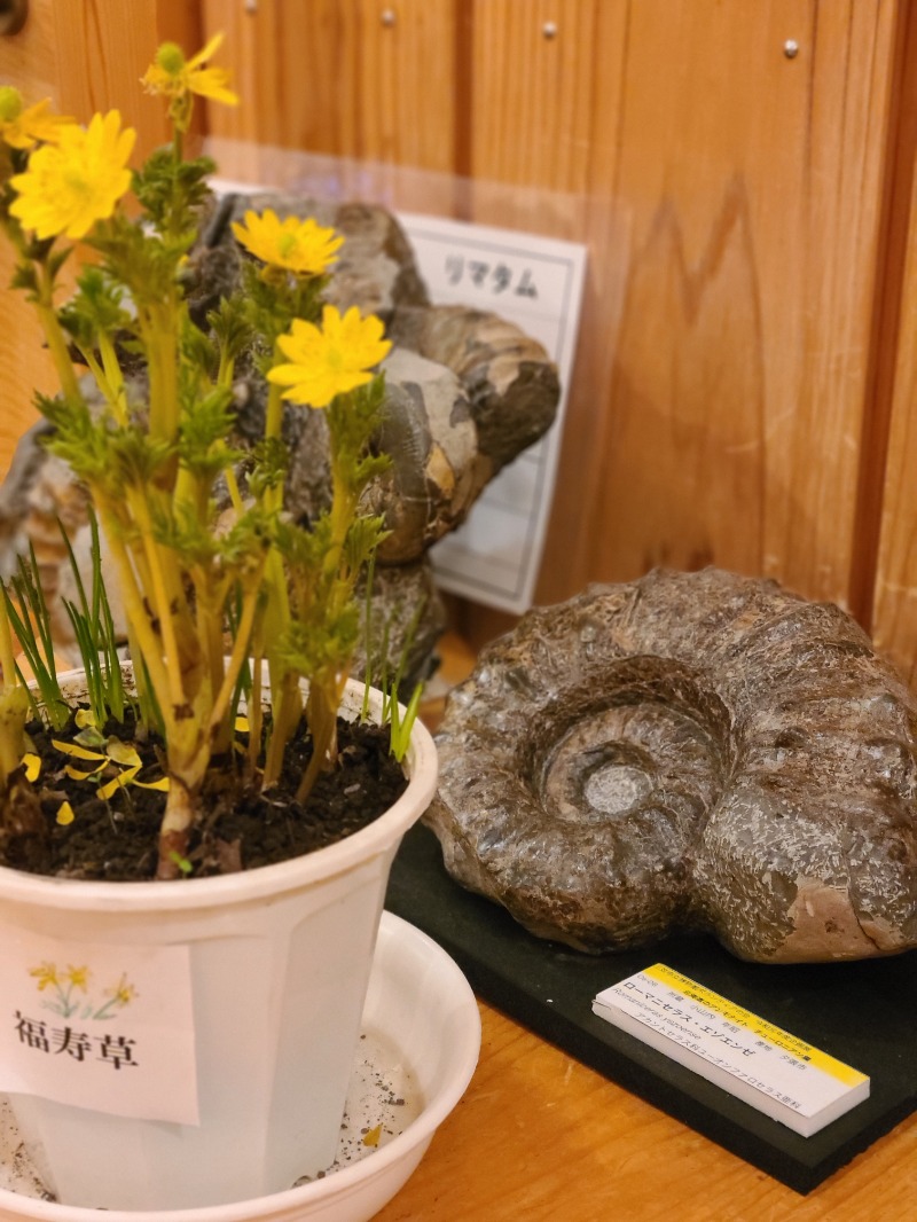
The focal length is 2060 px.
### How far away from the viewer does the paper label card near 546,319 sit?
roughly 90.4 centimeters

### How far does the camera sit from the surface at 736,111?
roughly 80.6 centimeters

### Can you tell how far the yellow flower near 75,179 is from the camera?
roughly 47.0 centimeters

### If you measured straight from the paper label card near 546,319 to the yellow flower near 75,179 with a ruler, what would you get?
roughly 45.3 centimeters

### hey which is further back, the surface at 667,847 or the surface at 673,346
the surface at 673,346

